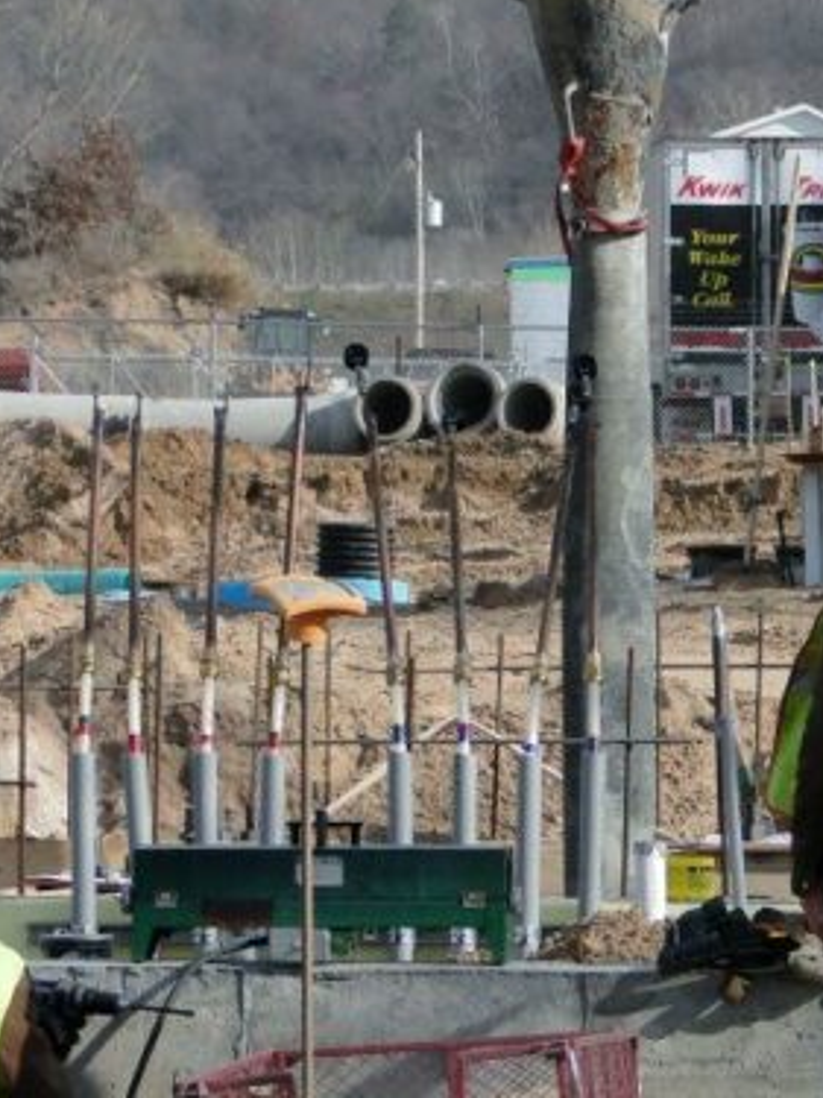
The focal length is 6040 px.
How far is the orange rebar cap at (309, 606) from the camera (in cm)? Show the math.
Edge pixels: (253, 583), (367, 611)
Actual size ≈ 22.5 cm
Apparent size = √((367 − 253)² + (611 − 583)²) = 117 px
Depth = focal length × actual size / apparent size = 6040 × 22.5 / 117 = 1161.5 cm
